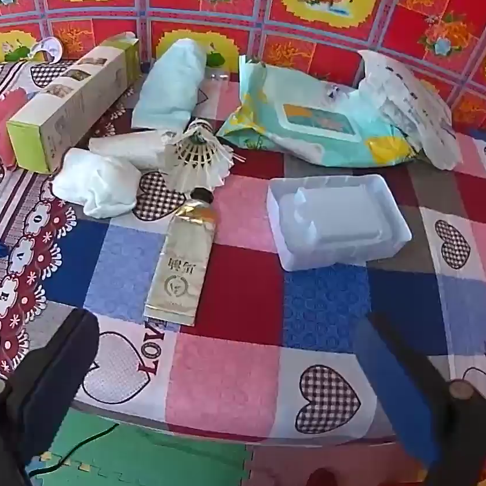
**Where the green carton seen at <70, 105> is the reference, is the shuttlecock right or left of it in the photo?
1) left
2) right**
2) right

**Considering the gripper fingers open to 4 centimetres, is the shuttlecock narrow enough to fit between them?
1) No
2) Yes**
1) No

**Keeping the camera still, which direction would the white printed bag seen at <406, 105> have to move to be centred left-to-right in the image? Select left or right.
1) right
2) left**
2) left

**Left or right: which way does the green carton seen at <70, 105> travel to reach the white plastic tray seen at <334, 221> in this shot?
1) right
2) left**
1) right

**Given that the gold tube won't move, must the white plastic tray seen at <334, 221> go left or right to reach it?
1) right
2) left**
2) left

**To drag the white plastic tray seen at <334, 221> across to the green carton seen at <70, 105>, does it go up or down in the image?
1) down
2) up**
2) up

**Compared with the white plastic tray seen at <334, 221>, is the white printed bag seen at <406, 105> down or up in the picture?
1) up
2) down**
1) up

